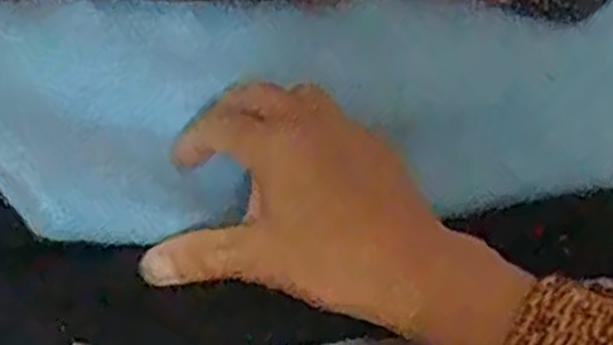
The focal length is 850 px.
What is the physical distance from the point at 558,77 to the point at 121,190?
225 millimetres

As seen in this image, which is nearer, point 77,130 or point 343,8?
point 77,130

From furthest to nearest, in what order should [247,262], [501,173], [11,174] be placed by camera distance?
[501,173] → [11,174] → [247,262]

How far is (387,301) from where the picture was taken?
12.46 inches

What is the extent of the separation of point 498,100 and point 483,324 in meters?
0.15

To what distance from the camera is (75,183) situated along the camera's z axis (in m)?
0.38

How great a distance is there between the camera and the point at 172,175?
38.5 centimetres

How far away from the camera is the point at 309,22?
441 mm

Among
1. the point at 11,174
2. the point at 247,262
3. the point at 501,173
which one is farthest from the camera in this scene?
the point at 501,173

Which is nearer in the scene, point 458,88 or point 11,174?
point 11,174

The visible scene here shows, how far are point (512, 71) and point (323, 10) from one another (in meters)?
0.10

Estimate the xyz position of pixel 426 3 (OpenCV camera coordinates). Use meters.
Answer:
(0.063, -0.089, 0.444)

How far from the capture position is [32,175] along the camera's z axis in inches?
14.92

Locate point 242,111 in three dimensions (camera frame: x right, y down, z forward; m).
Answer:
(-0.028, -0.027, 0.371)

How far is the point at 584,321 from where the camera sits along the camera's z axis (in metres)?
0.30

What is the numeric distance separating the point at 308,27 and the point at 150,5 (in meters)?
0.08

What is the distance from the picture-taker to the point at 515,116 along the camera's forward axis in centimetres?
42.6

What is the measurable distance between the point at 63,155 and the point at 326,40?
0.469ft

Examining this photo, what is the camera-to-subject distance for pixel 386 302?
0.32 metres

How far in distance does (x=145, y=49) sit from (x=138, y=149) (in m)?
0.06

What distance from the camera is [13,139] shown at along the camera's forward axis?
39.0cm

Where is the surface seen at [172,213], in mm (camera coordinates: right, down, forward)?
(-58, 18, 370)

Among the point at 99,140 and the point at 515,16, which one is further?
the point at 515,16
